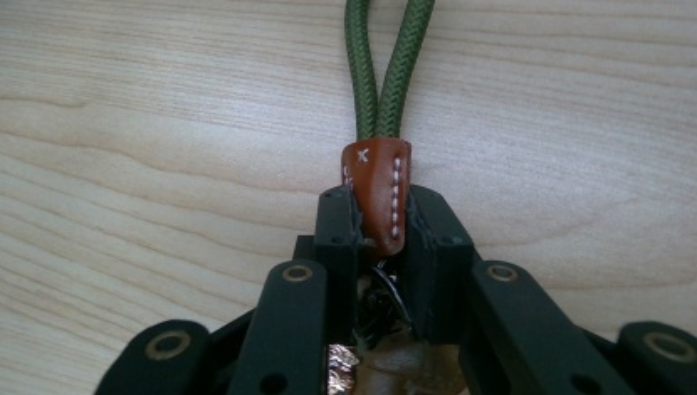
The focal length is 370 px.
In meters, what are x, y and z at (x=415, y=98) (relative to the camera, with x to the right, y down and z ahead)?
(0.021, -0.031, 0.115)

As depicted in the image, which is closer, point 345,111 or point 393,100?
point 393,100

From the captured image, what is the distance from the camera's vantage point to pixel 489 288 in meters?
0.067

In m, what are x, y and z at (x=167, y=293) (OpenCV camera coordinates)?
(-0.063, 0.033, 0.125)

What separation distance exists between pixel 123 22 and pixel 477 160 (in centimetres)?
14.2

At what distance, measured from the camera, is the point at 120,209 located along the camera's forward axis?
0.132 metres

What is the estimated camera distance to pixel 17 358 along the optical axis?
133mm

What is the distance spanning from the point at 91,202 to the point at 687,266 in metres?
0.191

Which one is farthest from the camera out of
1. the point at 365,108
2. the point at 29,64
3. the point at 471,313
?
the point at 29,64

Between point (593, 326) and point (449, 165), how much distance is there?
6.0 centimetres

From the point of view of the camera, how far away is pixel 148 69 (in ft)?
0.446

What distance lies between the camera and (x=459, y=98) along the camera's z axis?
0.370ft

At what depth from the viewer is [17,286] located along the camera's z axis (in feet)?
0.449

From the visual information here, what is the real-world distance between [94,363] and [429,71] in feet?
0.498

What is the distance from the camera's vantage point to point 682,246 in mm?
98

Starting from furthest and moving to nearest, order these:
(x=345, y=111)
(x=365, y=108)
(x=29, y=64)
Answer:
1. (x=29, y=64)
2. (x=345, y=111)
3. (x=365, y=108)

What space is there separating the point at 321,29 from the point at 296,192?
0.056 m

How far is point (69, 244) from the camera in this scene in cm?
13.4

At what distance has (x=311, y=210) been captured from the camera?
0.388ft

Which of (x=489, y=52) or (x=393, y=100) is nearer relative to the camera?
(x=393, y=100)

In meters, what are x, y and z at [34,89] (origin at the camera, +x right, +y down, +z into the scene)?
(-0.127, -0.043, 0.145)

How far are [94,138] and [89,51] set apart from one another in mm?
36

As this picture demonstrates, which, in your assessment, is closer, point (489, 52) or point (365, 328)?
point (365, 328)
